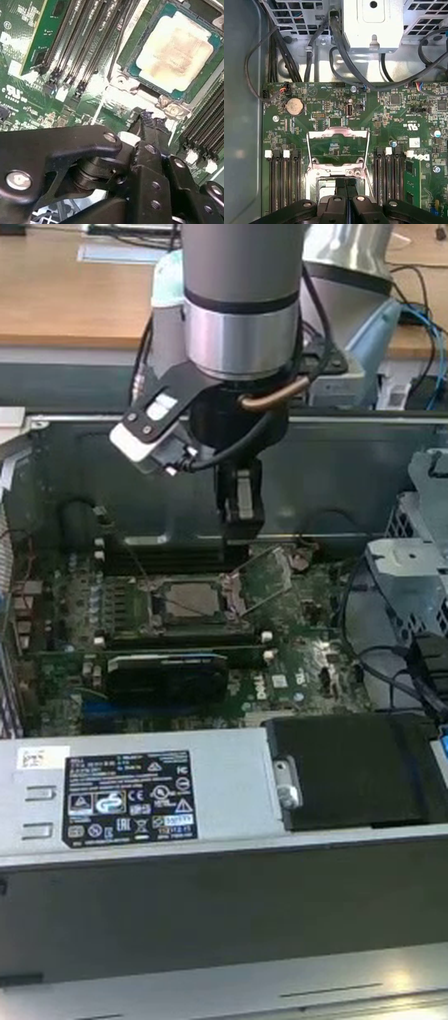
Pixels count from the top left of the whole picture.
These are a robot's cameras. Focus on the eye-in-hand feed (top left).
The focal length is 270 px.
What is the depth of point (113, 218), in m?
0.08
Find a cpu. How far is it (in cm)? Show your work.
Location: (176, 47)
Endpoints: (155, 84), (194, 22)
Apparent size = sqrt((194 - 155)^2 + (84 - 22)^2) = 73 px
Real size ≈ 4.8 cm
Distance from the camera = focal length * real size / apparent size = 270 * 4.8 / 73 = 17.8 cm
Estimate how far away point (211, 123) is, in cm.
21.8
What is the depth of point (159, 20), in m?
0.17
